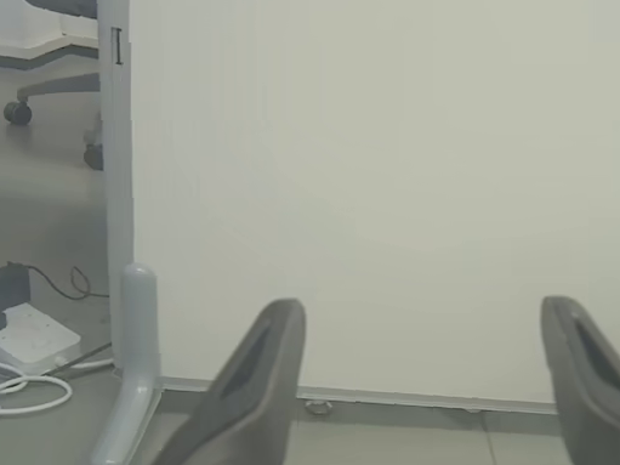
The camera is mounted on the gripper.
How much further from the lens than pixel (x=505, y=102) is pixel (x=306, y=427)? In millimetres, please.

219

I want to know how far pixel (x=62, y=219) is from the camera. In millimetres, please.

1433

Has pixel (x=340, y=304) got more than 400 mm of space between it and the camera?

Yes.

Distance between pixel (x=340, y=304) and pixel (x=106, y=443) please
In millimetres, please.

312

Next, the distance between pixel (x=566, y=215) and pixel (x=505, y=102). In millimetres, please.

166

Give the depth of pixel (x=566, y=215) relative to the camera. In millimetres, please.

691

